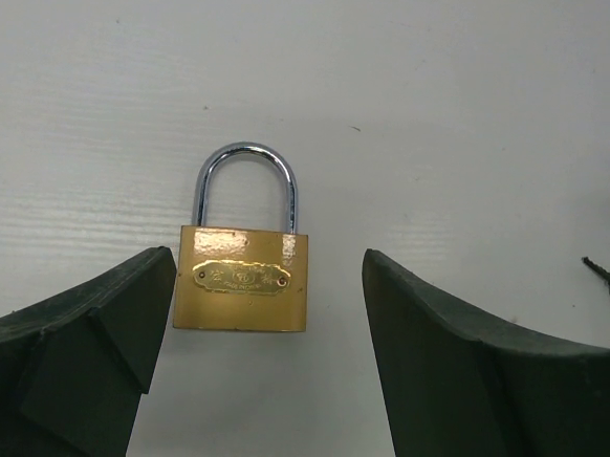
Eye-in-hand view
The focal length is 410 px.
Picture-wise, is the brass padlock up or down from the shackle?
Down.

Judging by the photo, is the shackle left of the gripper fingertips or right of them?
Left.

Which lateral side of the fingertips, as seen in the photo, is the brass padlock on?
Left.

